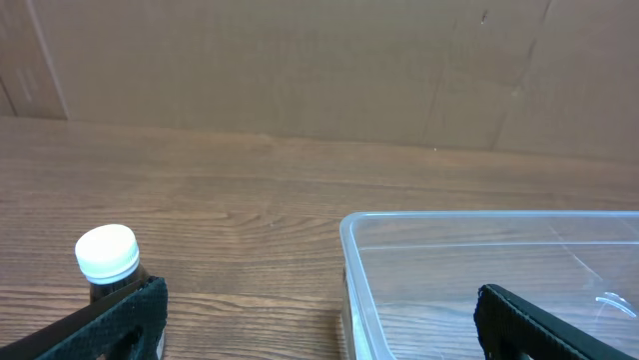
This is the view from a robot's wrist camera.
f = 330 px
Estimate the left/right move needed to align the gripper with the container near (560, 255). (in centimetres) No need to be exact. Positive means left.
-23
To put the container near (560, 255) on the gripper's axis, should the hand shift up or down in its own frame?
down
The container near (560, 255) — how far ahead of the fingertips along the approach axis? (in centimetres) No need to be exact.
17
